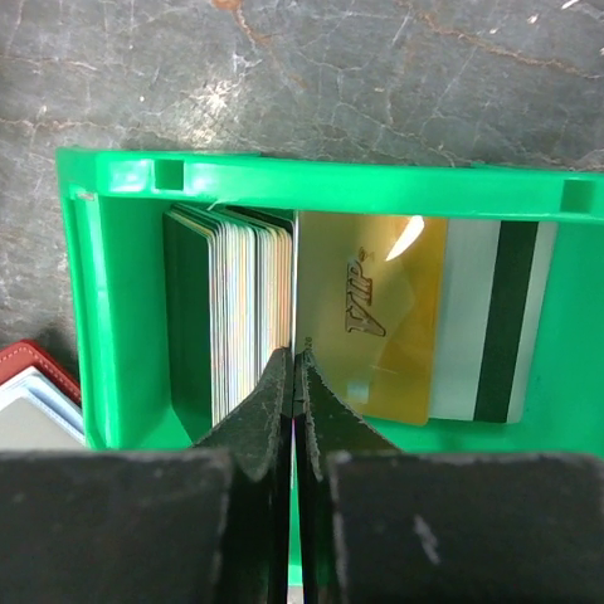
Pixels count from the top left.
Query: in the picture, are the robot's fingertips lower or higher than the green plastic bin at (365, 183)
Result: lower
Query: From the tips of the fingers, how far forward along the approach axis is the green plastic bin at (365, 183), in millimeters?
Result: 10 mm
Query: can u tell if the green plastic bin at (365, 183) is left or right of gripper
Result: right
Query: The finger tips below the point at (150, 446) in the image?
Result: no
